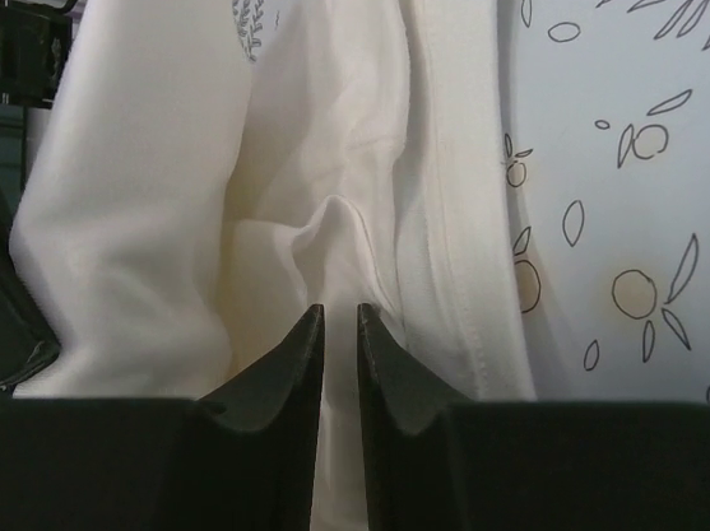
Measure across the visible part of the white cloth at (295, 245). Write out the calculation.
Real span ~ 10.1 cm
Edge pixels: (13, 245), (509, 245)
Span in the image = 509 - 13 = 496 px
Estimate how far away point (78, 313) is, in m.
0.097
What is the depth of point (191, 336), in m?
0.125
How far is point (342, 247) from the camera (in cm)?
15.1
